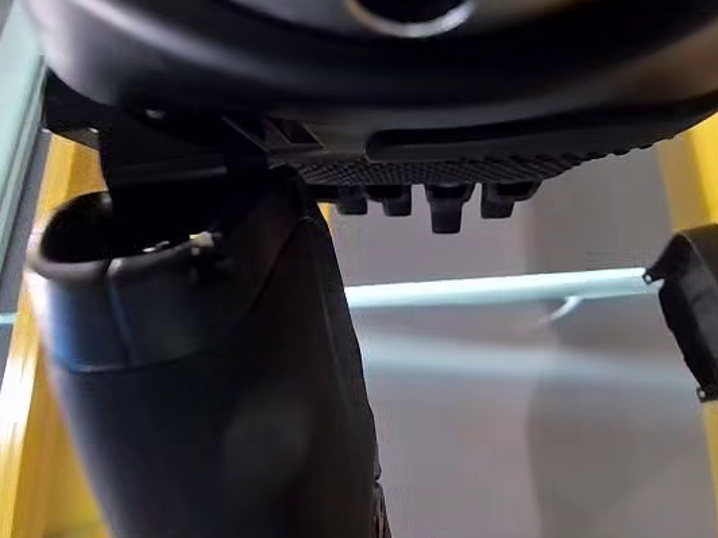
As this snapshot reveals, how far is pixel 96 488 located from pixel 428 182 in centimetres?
7.7

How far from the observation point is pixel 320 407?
0.071 m

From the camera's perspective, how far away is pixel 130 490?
0.061 m

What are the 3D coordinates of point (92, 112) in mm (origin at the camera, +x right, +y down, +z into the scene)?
(-40, -24, 62)

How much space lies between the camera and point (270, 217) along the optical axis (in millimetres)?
64

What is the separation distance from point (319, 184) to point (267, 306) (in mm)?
38

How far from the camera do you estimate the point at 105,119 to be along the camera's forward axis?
0.204 feet

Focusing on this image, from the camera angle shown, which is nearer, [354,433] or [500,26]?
[500,26]

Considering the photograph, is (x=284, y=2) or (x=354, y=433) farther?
(x=354, y=433)

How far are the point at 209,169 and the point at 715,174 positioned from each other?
53.4 centimetres

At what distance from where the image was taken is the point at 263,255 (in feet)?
0.207

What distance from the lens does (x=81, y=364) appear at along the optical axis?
0.057 meters

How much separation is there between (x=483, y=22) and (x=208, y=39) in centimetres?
3.3

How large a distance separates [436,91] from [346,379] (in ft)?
0.177

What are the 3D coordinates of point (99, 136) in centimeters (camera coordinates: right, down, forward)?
(-3.9, -2.0, 6.2)

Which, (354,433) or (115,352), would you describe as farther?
(354,433)

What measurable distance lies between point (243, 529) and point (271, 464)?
0.010 m

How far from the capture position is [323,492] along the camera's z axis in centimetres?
7.3

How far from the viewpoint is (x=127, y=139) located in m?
0.062

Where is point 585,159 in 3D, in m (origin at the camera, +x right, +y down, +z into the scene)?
(0.040, -0.019, 0.069)

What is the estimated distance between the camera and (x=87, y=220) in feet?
0.212
